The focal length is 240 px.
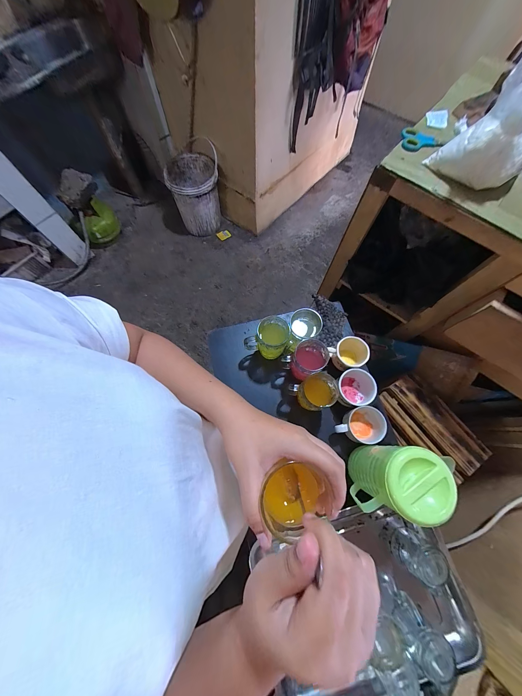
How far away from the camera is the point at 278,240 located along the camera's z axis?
1.614 meters

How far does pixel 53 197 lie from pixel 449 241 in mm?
1672

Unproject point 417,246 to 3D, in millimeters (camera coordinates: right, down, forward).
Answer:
(364, -236, 565)

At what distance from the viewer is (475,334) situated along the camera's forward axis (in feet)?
1.784

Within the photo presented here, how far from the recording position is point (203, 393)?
0.287 metres

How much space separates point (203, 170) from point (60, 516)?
164.9 centimetres

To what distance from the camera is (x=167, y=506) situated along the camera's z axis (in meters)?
0.202

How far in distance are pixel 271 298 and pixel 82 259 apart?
110.7 cm

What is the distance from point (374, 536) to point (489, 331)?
501 mm

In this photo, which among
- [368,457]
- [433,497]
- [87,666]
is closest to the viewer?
[87,666]

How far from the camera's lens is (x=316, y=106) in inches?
50.41

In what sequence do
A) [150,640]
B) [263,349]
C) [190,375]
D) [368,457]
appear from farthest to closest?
[263,349]
[368,457]
[190,375]
[150,640]

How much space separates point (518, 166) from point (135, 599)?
0.744 metres

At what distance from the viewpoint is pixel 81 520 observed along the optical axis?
160mm

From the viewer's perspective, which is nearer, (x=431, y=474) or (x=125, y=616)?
(x=125, y=616)

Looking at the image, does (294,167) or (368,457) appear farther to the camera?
(294,167)

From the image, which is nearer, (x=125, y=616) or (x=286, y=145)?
(x=125, y=616)

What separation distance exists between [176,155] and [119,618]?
179.9 cm

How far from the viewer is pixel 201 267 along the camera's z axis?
1524 millimetres

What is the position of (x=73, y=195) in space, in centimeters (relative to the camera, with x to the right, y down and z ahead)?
(-90.5, -73.5, 116.9)

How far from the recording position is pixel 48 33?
81.8cm

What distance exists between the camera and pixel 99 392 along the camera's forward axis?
19.8 cm

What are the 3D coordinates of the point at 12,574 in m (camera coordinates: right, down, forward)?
(-0.134, 0.122, 0.130)
